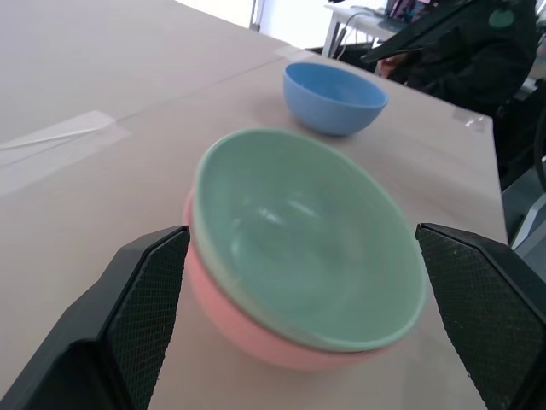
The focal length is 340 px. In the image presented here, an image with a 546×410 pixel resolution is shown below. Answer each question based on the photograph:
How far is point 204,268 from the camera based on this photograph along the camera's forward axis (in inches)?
5.70

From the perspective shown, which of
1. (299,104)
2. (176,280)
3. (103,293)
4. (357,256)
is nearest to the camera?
(103,293)

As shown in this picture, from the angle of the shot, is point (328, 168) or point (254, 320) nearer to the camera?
point (254, 320)

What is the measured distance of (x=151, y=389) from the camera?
71 mm

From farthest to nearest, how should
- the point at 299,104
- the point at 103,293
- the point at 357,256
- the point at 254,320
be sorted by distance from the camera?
the point at 299,104
the point at 357,256
the point at 254,320
the point at 103,293

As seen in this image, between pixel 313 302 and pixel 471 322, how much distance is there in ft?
0.447

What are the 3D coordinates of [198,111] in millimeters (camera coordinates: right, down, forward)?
(-89, -113, 400)

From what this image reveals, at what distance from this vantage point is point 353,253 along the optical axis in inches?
8.85

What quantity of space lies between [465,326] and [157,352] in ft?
0.235

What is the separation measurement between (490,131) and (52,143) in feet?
2.147

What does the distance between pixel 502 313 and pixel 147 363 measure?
0.073 m

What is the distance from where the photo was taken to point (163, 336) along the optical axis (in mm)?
79

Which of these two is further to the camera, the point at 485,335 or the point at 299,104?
the point at 299,104

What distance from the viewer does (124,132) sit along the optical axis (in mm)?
333

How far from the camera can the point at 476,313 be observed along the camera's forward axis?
0.242ft

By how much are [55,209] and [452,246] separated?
0.258 meters

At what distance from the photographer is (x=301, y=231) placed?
0.239 metres

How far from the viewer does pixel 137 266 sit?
7.1 centimetres

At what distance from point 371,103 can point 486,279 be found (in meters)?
0.403

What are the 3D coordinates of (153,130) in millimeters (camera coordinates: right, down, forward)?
(-124, -79, 348)

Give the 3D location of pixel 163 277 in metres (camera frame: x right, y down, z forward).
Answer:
(-0.026, 0.017, 0.079)

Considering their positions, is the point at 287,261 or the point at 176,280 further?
the point at 287,261

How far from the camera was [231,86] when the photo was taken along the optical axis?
1.569 ft
